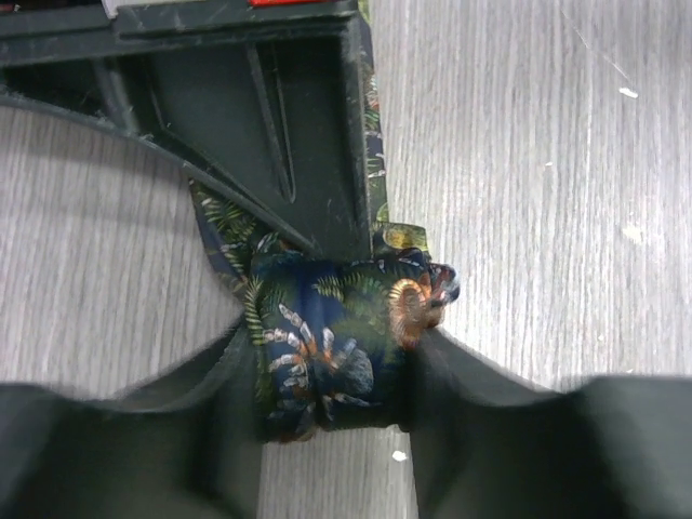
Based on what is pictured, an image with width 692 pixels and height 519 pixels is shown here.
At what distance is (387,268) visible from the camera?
11.4 centimetres

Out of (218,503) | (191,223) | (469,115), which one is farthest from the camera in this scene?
(469,115)

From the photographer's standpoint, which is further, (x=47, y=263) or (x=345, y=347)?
(x=47, y=263)

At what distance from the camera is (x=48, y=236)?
0.487 ft

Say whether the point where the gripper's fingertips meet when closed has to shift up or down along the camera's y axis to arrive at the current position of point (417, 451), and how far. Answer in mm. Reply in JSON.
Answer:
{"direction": "down", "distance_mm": 31}

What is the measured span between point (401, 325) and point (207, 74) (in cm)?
8.0

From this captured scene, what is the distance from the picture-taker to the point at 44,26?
8.8cm

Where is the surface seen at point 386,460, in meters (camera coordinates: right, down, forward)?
(0.015, 0.074, 0.157)

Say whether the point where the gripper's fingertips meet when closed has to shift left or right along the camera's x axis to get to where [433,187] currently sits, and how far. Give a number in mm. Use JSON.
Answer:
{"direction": "right", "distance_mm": 38}

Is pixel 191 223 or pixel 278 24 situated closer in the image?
pixel 278 24

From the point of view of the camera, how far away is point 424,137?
173 millimetres

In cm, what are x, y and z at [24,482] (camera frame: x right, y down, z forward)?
(-2.7, 1.9, 3.5)

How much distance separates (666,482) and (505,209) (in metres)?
0.155

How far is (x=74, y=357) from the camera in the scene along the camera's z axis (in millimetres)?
146

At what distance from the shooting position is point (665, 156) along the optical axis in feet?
0.621

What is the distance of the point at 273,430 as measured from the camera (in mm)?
111

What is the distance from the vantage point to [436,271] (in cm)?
11.8

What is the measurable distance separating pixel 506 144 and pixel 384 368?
11.9cm

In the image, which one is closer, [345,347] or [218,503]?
[218,503]

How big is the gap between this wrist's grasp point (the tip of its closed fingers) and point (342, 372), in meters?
0.043

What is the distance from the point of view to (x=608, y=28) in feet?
0.632

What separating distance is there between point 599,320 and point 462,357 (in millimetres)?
114

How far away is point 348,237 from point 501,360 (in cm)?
8.5

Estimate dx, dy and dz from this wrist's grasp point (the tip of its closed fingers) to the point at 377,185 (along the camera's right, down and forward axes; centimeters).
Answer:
(1.5, -4.7, 1.0)

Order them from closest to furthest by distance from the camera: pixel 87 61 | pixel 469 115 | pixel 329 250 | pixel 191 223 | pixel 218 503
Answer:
pixel 218 503 < pixel 87 61 < pixel 329 250 < pixel 191 223 < pixel 469 115

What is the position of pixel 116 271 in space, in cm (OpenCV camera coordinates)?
(-8.2, 0.4, 15.1)

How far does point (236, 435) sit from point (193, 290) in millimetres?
77
